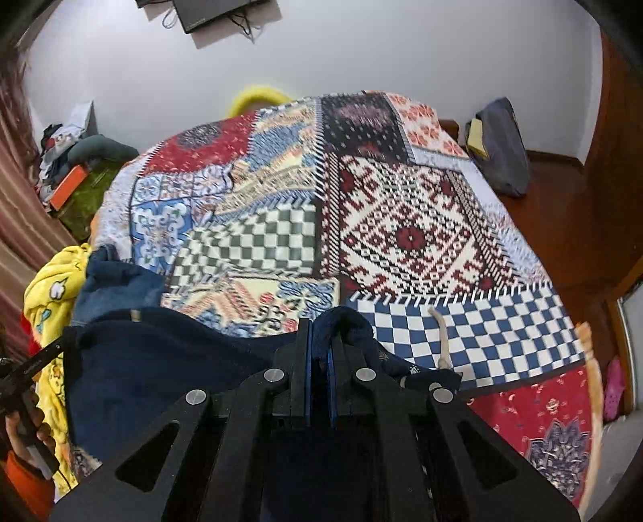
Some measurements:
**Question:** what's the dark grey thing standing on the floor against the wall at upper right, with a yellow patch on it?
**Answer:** looks like a bag

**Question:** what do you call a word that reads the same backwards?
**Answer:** a palindrome

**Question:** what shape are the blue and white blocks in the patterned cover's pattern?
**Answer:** squares, like a checkerboard

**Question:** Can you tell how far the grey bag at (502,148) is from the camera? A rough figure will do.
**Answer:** That's 31 in.

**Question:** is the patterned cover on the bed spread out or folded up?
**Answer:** spread out

